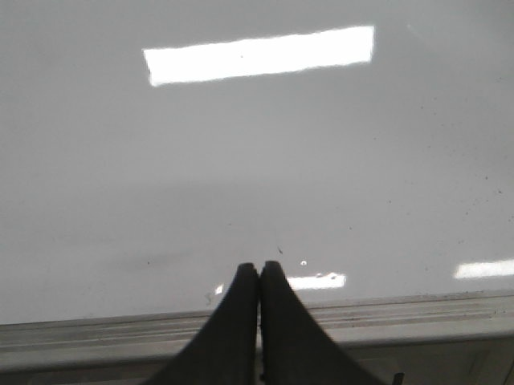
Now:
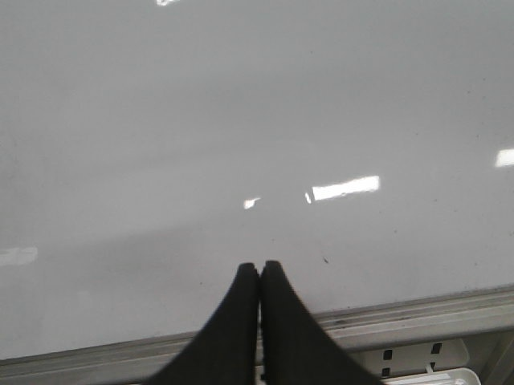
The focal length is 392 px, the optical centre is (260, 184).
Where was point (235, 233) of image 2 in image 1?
[192, 219]
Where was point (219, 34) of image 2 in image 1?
[205, 33]
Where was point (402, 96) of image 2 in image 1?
[364, 110]
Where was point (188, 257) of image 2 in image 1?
[139, 240]
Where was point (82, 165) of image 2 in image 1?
[48, 133]
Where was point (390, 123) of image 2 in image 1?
[352, 132]
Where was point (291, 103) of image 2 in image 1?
[263, 102]
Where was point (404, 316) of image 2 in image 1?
[354, 316]
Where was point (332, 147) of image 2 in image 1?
[297, 148]
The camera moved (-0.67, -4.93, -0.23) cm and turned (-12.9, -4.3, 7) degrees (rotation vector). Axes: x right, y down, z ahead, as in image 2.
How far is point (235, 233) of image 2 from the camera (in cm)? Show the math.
Same point in image 1: (192, 219)
Lens distortion: small
Corrected for the turn = (192, 219) rotated by (12.9, 4.3, -7) degrees = (221, 137)
Disparity in y = 137 - 233 = -96 px
Pixels from centre = 137 - 184 = -47 px
Depth = (focal length * move down - pixels from centre * move ahead) / disparity = (392 * (-4.93) - (-47) * (-0.23)) / (-96) = (-1932.56 - 10.81) / (-96) = -1943.37 / (-96) = 20.2 cm
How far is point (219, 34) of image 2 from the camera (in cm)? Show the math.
Same point in image 1: (205, 33)
Lens distortion: small
Corrected for the turn = (205, 33) rotated by (12.9, 4.3, -7) degrees = (204, -70)
Disparity in y = -70 - 34 = -104 px
Pixels from centre = -70 - 184 = -254 px
Depth = (focal length * move down - pixels from centre * move ahead) / disparity = (392 * (-4.93) - (-254) * (-0.23)) / (-104) = (-1932.56 - 58.42) / (-104) = -1990.98 / (-104) = 19.1 cm
